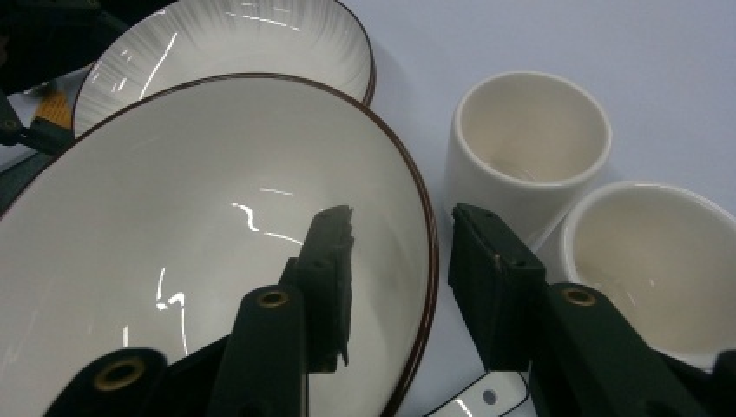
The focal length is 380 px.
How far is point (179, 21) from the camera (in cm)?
26.5
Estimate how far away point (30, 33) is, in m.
0.241
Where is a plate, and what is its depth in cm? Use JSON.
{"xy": [210, 39], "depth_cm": 27.2}
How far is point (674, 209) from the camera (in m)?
0.135
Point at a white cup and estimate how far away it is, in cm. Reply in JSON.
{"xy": [530, 134], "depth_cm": 18.8}
